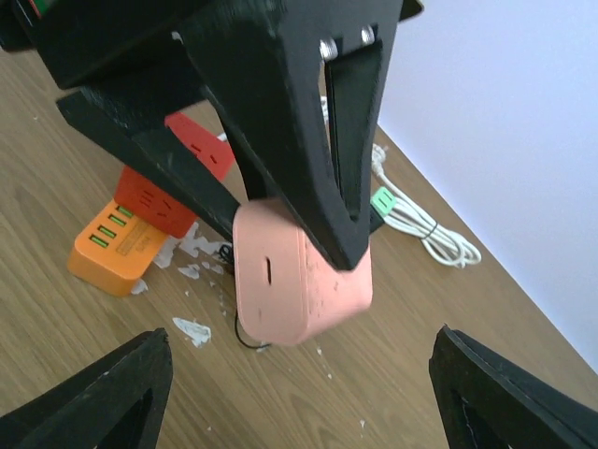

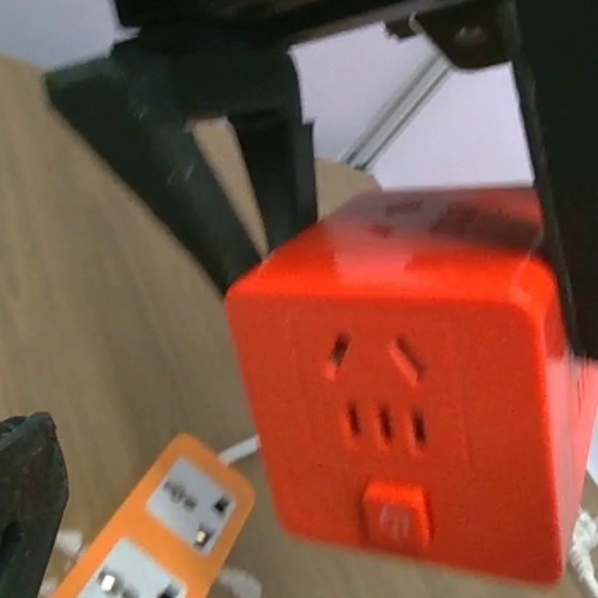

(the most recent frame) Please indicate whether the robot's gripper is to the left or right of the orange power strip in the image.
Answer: right
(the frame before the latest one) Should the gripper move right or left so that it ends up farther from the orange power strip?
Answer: right
